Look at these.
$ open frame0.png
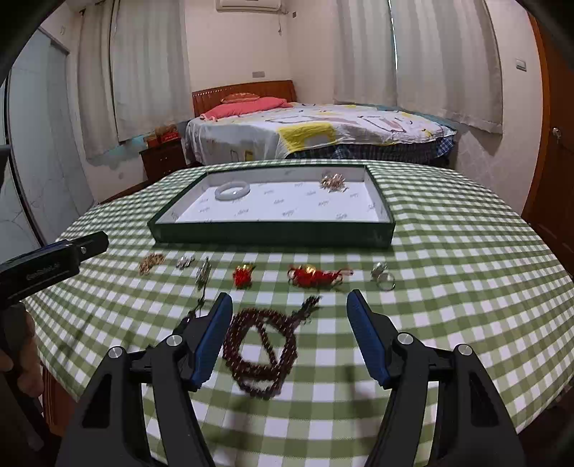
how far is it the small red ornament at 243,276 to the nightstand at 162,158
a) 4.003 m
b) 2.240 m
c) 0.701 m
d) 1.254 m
b
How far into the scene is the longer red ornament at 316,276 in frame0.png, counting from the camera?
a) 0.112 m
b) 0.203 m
b
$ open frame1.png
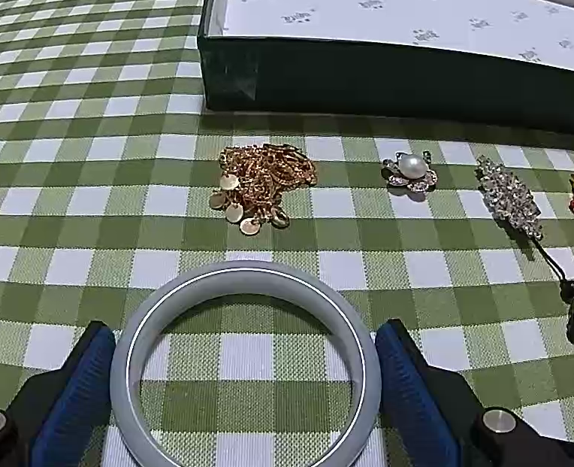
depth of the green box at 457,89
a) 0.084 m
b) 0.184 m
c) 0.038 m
b
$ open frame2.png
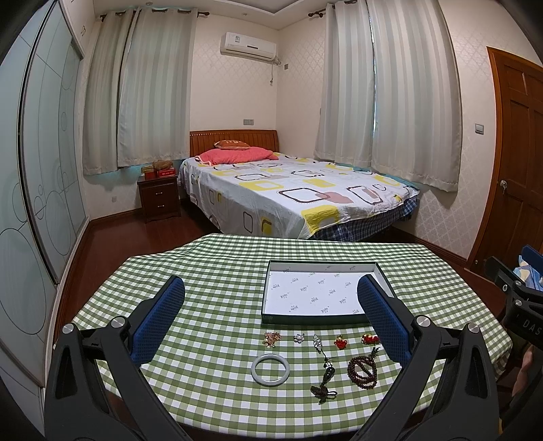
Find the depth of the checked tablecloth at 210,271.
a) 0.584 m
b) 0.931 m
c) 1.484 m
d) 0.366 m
a
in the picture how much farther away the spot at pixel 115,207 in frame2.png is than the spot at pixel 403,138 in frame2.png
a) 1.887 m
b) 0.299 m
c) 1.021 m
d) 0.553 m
d
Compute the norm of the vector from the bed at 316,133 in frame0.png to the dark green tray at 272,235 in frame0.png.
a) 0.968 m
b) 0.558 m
b
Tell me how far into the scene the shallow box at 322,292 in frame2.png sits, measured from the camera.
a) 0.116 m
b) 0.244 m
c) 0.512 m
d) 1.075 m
c
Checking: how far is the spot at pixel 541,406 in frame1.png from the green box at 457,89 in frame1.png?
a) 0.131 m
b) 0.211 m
a
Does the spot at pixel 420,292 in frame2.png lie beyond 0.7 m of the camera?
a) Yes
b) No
b
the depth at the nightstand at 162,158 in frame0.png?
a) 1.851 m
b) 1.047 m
a
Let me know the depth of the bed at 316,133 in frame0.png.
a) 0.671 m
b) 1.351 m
a
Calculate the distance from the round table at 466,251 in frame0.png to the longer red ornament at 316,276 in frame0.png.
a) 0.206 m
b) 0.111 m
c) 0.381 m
a
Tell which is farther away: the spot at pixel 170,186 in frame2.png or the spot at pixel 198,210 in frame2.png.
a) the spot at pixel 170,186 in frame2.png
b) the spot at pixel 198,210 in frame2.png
b
